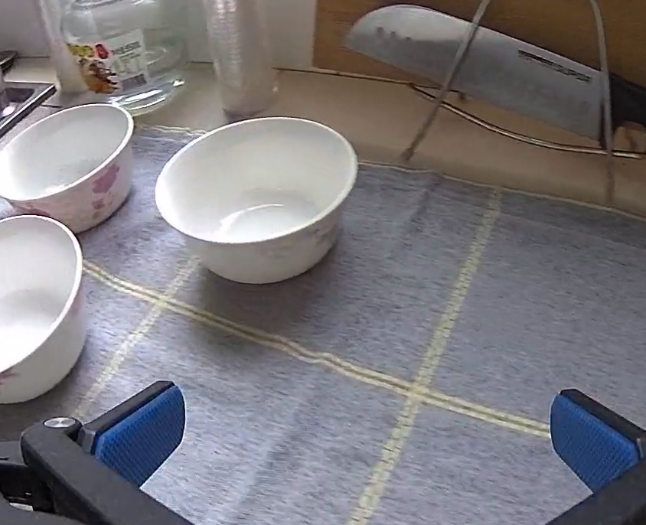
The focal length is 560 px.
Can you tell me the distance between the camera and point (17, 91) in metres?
0.558

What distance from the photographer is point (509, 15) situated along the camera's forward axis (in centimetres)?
30.9

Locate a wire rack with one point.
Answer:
[543,56]

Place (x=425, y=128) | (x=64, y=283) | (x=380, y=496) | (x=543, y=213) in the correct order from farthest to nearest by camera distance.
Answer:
(x=425, y=128)
(x=543, y=213)
(x=64, y=283)
(x=380, y=496)

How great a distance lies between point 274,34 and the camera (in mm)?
484

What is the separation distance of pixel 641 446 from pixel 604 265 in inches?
9.68

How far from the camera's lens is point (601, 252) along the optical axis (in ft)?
1.014

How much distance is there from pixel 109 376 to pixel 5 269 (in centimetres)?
9.4

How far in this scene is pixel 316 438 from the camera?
0.250 m

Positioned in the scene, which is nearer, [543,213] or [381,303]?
[381,303]

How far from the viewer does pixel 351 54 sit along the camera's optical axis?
37.1 cm

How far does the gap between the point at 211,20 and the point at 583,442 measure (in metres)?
0.403

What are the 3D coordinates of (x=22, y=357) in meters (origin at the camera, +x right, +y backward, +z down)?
(-0.139, -0.234, 0.043)

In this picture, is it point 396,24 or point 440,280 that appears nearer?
point 440,280

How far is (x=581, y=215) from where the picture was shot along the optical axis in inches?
13.06

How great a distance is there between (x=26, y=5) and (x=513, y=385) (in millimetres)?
675

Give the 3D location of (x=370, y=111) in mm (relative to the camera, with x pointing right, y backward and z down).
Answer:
(36, -438, -119)

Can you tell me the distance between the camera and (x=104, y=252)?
345 mm
